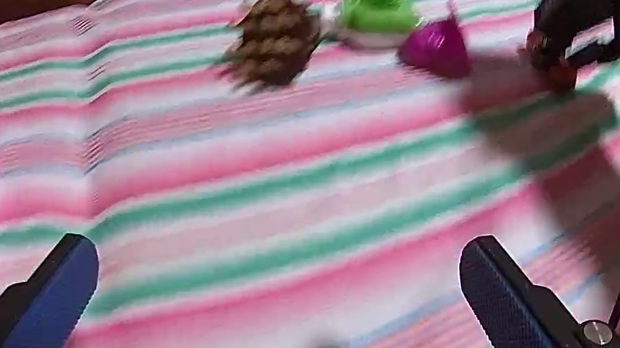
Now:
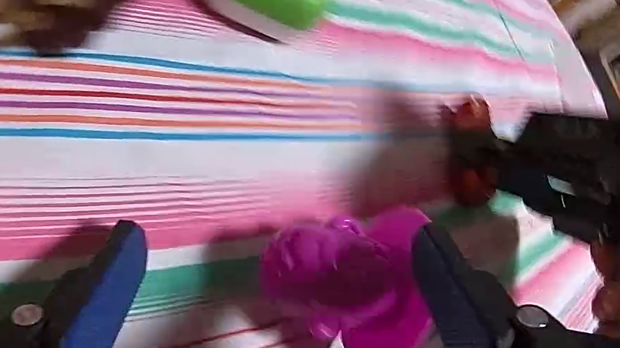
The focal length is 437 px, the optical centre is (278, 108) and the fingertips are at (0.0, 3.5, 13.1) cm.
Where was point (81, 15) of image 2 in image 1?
[296, 58]
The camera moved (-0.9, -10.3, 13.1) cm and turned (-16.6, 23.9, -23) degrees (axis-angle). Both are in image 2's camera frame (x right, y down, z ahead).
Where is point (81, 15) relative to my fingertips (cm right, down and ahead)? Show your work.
Match in image 1: (296, 58)
Lens distortion: significant, but it mostly cancels in the depth
Without the rotation = (296, 58) rotated by (16.6, -23.9, 23) degrees = (154, -112)
Shift in y = -112 - 15 = -127 px
Pixels from centre = -112 - 108 = -220 px
Depth = (focal length * move down - pixels from centre * move ahead) / shift = (437 * (-10.3) - (-220) * 13.1) / (-127) = (-4501.1 - (-2882)) / (-127) = -1619.1 / (-127) = 12.7 cm
Right of the camera: about -6.3 cm
Down from the camera: about -3.0 cm
Offset = (right, down, depth) - fingertips = (-6.3, -3.0, 12.7) - (0.0, 3.5, 13.1) = (-6.3, -6.5, -0.4) cm
Between the fingers? no
